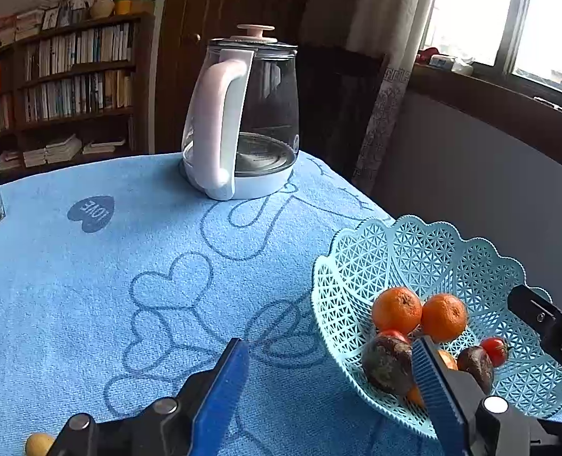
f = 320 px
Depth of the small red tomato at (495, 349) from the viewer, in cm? Around 18.9 cm.
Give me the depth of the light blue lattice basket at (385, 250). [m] Its depth is about 0.271 m.
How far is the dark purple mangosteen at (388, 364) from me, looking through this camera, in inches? Somewhere near 6.3 in.
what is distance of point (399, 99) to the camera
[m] That's 1.014 m.
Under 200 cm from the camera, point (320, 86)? yes
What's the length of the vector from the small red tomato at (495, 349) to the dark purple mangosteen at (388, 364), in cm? Roughly 10.8 cm in a straight line.
